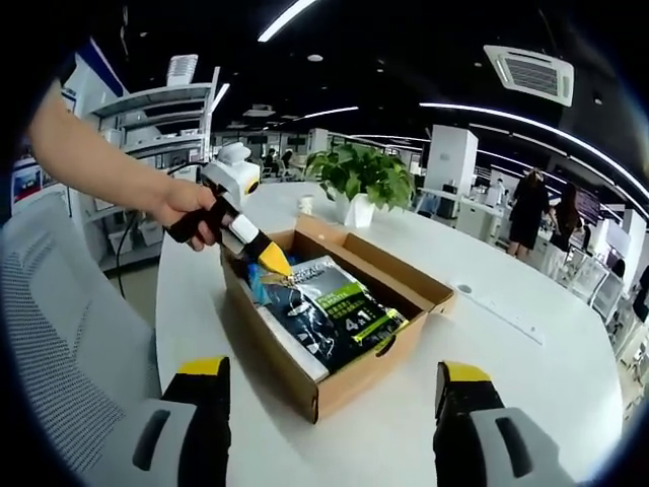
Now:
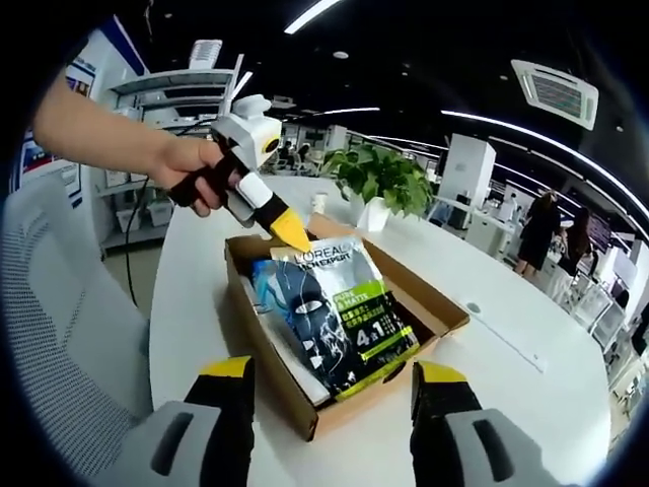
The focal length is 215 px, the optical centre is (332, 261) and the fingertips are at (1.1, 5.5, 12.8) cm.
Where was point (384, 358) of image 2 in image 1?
[377, 336]
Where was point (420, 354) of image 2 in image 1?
[409, 329]
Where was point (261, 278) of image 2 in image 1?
[256, 281]
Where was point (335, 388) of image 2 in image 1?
[333, 366]
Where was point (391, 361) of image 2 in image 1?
[384, 338]
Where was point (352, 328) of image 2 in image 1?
[339, 318]
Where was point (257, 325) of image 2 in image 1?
[258, 319]
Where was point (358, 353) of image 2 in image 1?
[350, 336]
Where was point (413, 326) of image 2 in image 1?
[398, 308]
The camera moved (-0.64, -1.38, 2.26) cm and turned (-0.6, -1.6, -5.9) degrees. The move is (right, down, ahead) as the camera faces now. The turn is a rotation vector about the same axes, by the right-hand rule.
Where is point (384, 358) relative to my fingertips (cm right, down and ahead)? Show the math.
Same point in image 1: (377, 336)
Lens distortion: too large to triangulate
Depth by eye ≈ 18.2 cm
Right of the camera ≈ 4.9 cm
Down from the camera ≈ 9.1 cm
Offset = (right, down, depth) - fingertips = (4.9, 9.1, 18.2) - (1.1, 5.5, 12.8) = (3.8, 3.6, 5.4) cm
Between the fingers? no
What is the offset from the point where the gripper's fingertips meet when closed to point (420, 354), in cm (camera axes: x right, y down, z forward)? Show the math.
Same point in image 1: (409, 329)
Lens distortion: too large to triangulate
Depth by eye ≈ 18.4 cm
Right of the camera ≈ 8.6 cm
Down from the camera ≈ 9.1 cm
Offset = (right, down, depth) - fingertips = (8.6, 9.1, 18.4) - (1.1, 5.5, 12.8) = (7.5, 3.6, 5.6) cm
Between the fingers? no
